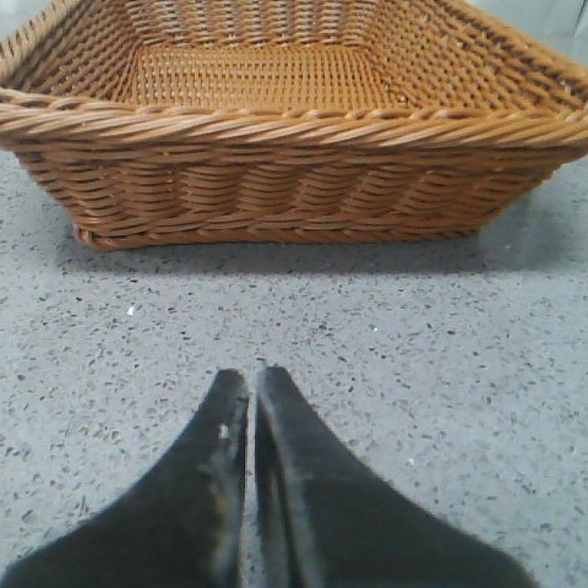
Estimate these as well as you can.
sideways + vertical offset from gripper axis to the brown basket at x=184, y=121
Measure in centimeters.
1.8 centimeters to the left, then 4.9 centimeters up

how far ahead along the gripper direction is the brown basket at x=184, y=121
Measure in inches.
around 3.7 inches

